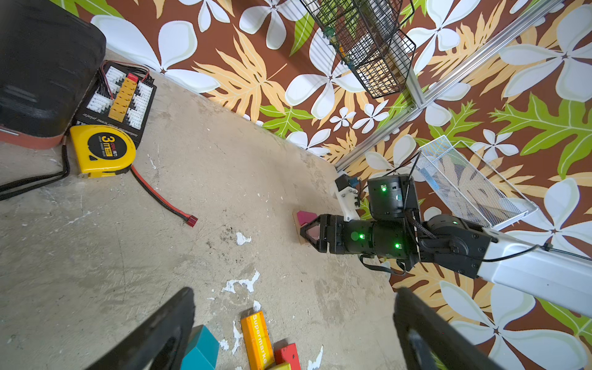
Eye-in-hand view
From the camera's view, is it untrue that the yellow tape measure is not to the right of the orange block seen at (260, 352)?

no

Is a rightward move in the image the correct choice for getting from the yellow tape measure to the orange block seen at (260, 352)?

yes

